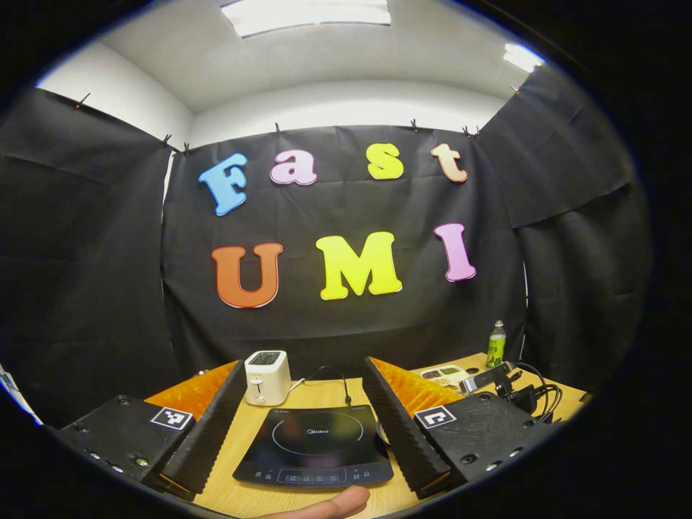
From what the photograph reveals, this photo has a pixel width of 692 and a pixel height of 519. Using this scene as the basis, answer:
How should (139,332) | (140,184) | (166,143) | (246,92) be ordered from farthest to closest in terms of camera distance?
(246,92) > (166,143) > (140,184) > (139,332)

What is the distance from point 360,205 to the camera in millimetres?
1061

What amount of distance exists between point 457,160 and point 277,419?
1.576 meters

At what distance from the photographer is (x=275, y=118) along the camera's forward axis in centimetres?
160.1

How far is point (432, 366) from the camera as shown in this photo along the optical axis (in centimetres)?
84.0

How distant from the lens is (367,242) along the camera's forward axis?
101.9 cm

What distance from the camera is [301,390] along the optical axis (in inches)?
27.60

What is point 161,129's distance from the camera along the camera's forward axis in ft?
4.098

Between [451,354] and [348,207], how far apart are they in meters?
0.924

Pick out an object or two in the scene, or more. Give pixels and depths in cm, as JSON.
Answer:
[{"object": "bottle", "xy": [497, 343], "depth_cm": 62.3}, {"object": "toaster", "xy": [267, 376], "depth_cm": 54.7}]

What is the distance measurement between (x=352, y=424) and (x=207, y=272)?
0.894 m

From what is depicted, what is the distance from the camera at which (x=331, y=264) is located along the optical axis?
3.243 ft

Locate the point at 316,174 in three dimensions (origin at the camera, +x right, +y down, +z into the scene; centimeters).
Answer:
(-13.7, -48.3, 107.6)

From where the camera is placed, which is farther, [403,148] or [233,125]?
[233,125]

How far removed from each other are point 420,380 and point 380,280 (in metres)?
0.870

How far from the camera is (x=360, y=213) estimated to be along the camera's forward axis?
1.052 meters

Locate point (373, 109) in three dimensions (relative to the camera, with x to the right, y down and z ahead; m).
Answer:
(0.294, -1.436, 1.556)

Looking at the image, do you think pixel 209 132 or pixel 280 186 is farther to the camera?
pixel 209 132
